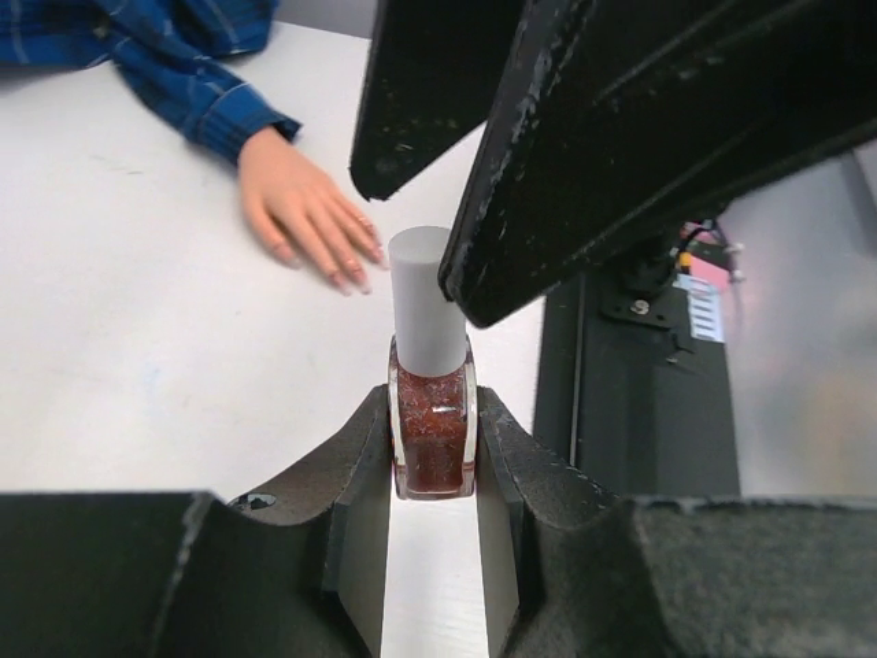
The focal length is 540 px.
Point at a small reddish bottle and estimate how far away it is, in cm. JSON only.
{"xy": [433, 391], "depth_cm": 12.4}
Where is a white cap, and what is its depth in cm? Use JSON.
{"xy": [430, 322], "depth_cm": 11.3}
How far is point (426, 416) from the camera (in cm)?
12.2
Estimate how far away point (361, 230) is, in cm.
48.9
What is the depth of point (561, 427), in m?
0.43
